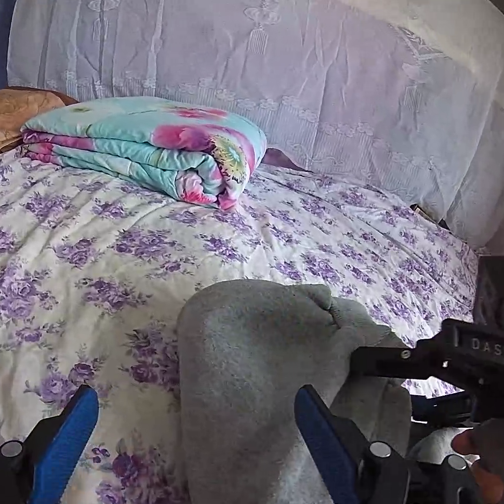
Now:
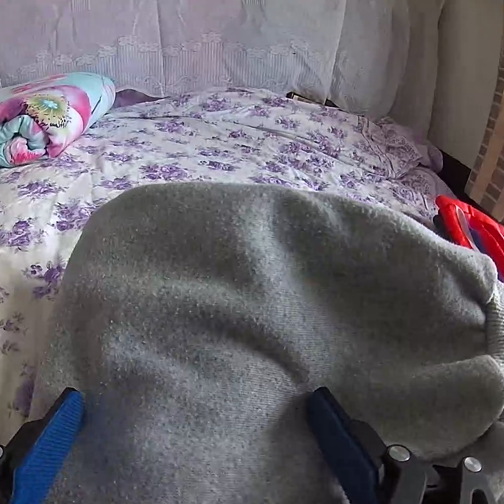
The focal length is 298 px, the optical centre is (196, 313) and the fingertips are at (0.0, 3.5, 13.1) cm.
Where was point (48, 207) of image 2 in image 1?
[238, 278]
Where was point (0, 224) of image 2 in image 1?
[197, 281]
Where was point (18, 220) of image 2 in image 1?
[213, 283]
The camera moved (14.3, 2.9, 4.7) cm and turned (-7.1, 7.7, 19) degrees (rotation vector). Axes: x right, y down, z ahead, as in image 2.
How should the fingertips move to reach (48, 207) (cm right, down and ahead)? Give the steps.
Match in image 1: (238, 278)
Lens distortion: too large to triangulate
Depth ≈ 27.9 cm
Right of the camera ≈ -15.9 cm
Down from the camera ≈ -11.5 cm
Offset = (right, down, depth) - fingertips = (-15.9, -11.5, 27.9) - (0.0, 3.5, 13.1) = (-15.9, -15.0, 14.8) cm
Would closing now pinch that exact spot? no
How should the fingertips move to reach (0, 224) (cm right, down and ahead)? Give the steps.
Match in image 1: (197, 281)
Lens distortion: too large to triangulate
Depth ≈ 24.4 cm
Right of the camera ≈ -19.8 cm
Down from the camera ≈ -9.0 cm
Offset = (right, down, depth) - fingertips = (-19.8, -9.0, 24.4) - (0.0, 3.5, 13.1) = (-19.8, -12.5, 11.3) cm
Would closing now pinch that exact spot? no
